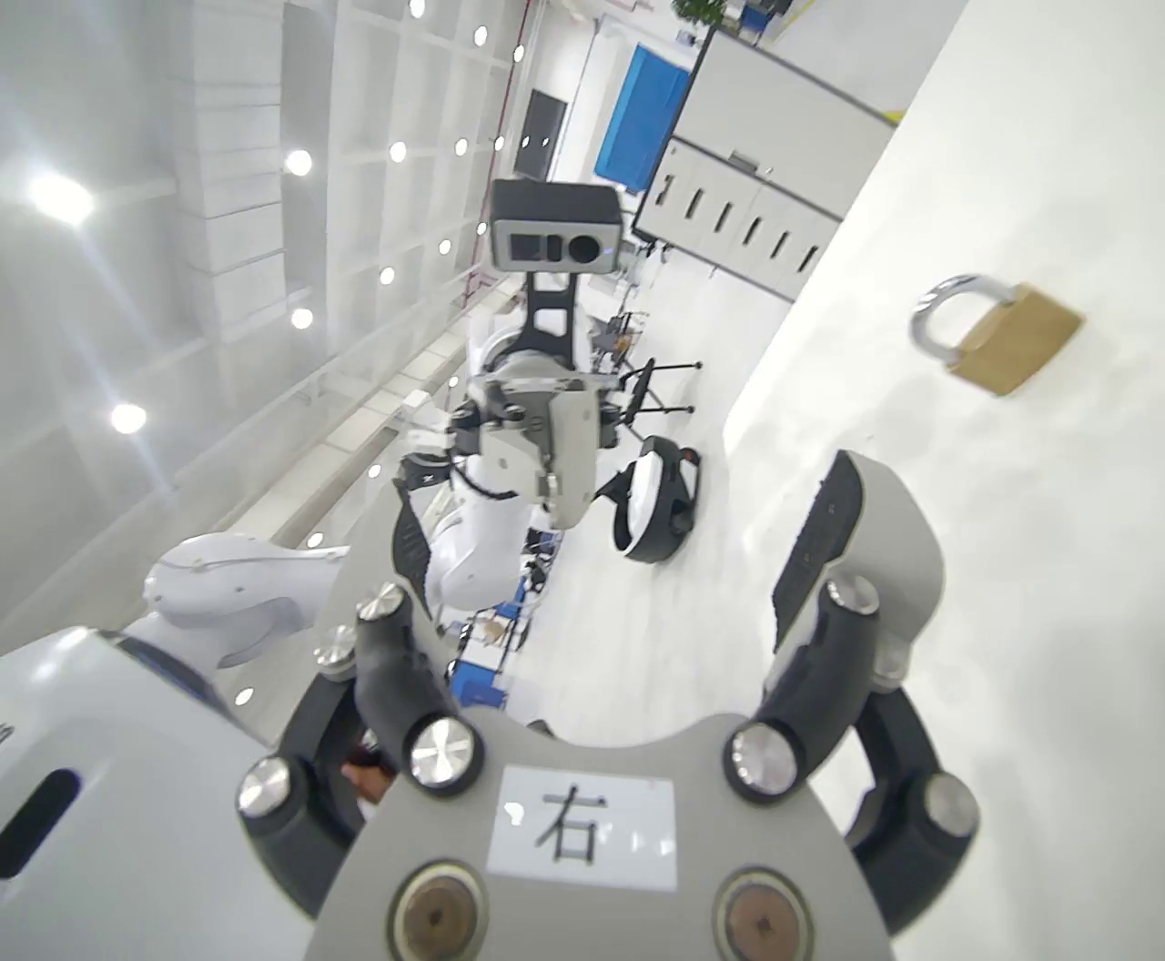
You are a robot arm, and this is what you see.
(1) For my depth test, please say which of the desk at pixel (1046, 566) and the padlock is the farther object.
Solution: It's the padlock.
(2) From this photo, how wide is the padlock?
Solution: Approximately 42mm.
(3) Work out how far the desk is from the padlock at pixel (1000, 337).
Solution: Around 93mm.
